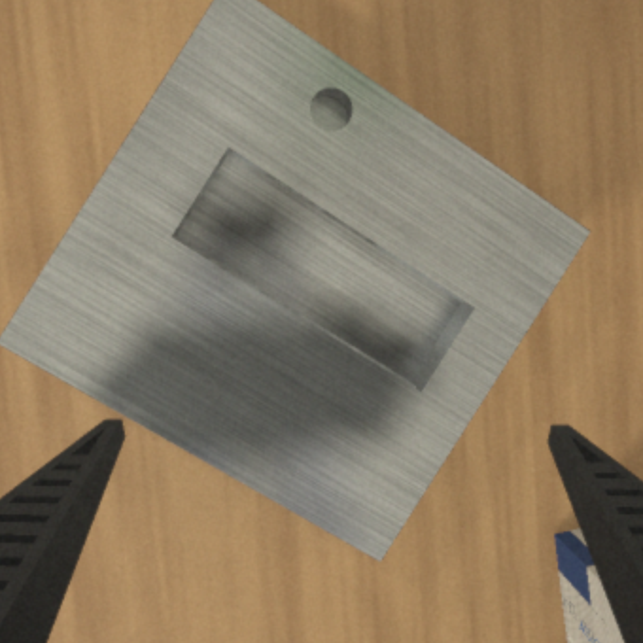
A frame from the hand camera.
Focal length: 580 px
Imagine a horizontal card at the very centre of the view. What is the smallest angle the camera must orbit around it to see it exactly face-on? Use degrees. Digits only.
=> 12
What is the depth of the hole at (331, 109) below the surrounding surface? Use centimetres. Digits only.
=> 1.0
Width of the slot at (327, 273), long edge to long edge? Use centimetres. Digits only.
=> 2.9
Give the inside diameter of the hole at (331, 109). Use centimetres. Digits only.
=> 1.2
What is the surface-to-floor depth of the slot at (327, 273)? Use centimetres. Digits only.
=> 1.1
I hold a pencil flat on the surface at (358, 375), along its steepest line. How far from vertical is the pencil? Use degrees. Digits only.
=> 90
